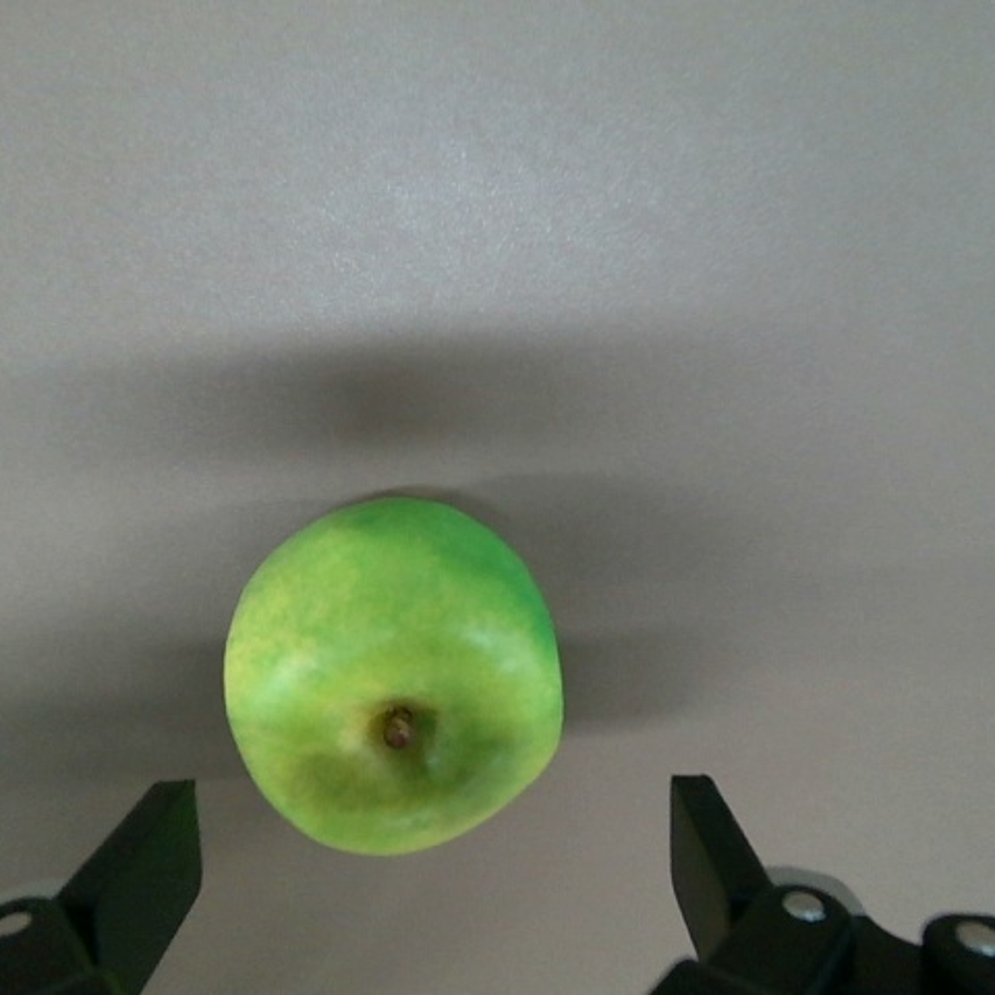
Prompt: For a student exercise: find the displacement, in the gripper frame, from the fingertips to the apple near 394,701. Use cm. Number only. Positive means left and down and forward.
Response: (+0.9, -1.6, +1.0)

